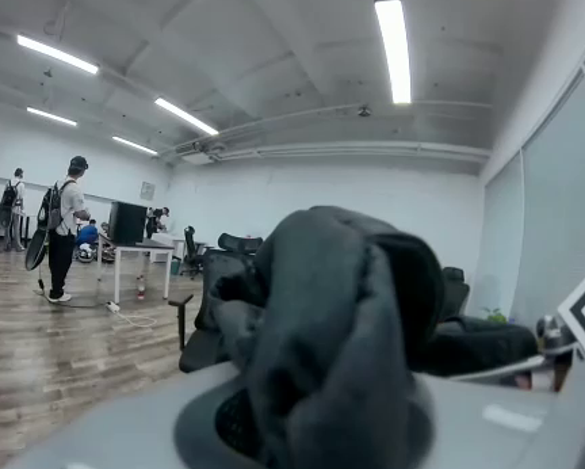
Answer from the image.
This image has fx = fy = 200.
The z-distance from the camera to point (385, 75) is 2.59 m.
A straight line from point (215, 179) to point (272, 213) would be 2.18 m long.
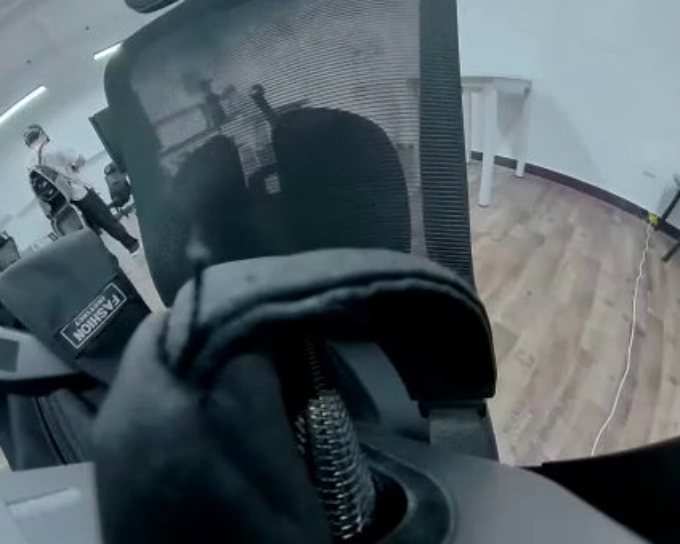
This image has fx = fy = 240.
The z-distance from the camera to point (172, 214) is 0.29 m.
A straight line from point (435, 185) to point (172, 214) would be 0.33 m long.
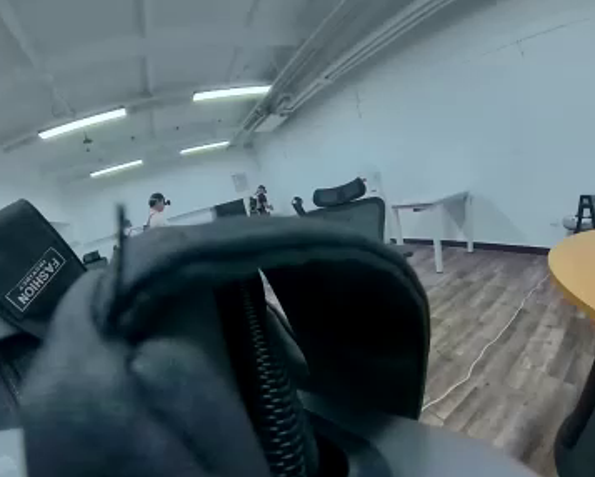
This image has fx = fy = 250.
The z-distance from the camera to point (345, 80) is 4.09 m.
A straight line from point (420, 49) to point (425, 197) would be 1.99 m long.
